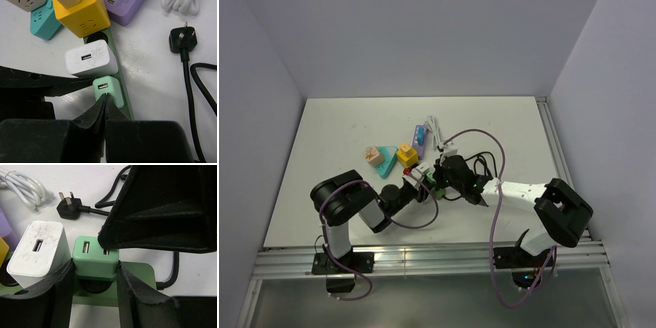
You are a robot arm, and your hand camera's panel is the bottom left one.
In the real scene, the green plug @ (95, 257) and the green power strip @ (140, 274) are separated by 69 millimetres, point to point.
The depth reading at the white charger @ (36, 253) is 116 millimetres.
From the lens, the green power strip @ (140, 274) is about 177 millimetres away.
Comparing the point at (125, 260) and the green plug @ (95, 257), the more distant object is the point at (125, 260).
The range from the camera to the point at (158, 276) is 209 millimetres.
